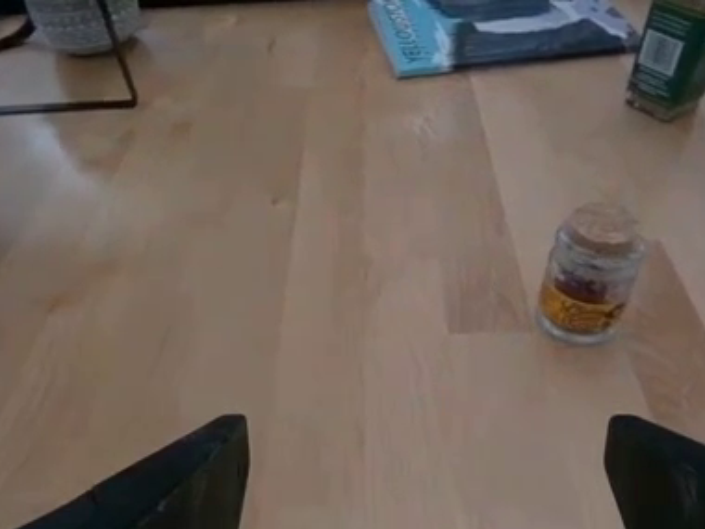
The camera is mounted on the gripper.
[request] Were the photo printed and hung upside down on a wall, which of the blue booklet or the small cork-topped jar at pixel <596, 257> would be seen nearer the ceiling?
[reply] the small cork-topped jar
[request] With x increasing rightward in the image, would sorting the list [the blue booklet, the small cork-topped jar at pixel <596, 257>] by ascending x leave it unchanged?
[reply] yes
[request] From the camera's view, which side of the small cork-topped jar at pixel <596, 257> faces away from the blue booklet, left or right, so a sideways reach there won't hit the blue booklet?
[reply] right
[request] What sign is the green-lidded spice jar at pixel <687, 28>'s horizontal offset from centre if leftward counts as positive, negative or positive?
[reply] negative
